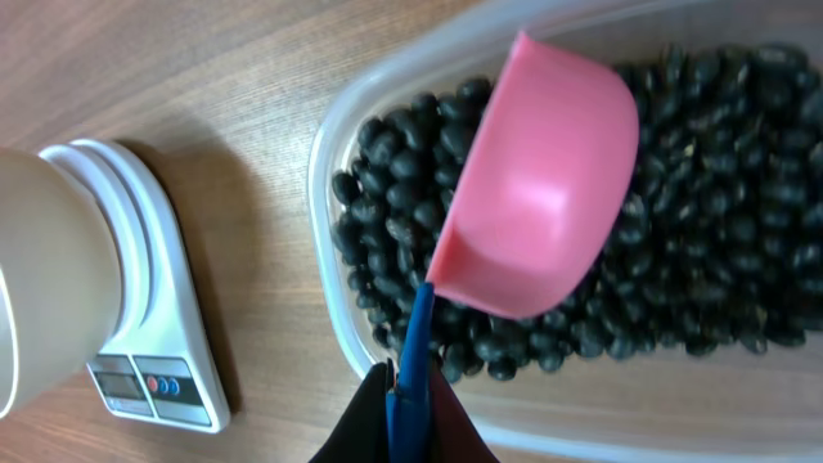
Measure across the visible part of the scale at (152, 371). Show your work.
True size ≈ 21.6 cm
Opposite edges: (88, 139), (168, 424)
Size in the image = √((168 − 88)² + (424 − 139)²) = 296 px
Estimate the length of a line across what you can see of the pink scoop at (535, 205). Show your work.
True size ≈ 7.7 cm
Opposite edges: (495, 314), (589, 61)
Size in the image = √((589 − 495)² + (314 − 61)²) = 270 px
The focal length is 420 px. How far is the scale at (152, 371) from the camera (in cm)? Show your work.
Distance from the camera = focal length × true size ÷ size in the image = 420 × 21.6 ÷ 296 = 30.6 cm
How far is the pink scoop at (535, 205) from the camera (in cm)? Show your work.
Distance from the camera = focal length × true size ÷ size in the image = 420 × 7.7 ÷ 270 = 12.0 cm
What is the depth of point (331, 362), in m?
0.25
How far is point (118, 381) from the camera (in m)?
0.33
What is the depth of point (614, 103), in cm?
11.2
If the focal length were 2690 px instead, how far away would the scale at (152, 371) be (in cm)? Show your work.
Distance from the camera = focal length × true size ÷ size in the image = 2690 × 21.6 ÷ 296 = 196.3 cm
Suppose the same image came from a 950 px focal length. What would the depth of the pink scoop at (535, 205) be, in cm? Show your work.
Distance from the camera = focal length × true size ÷ size in the image = 950 × 7.7 ÷ 270 = 27.1 cm
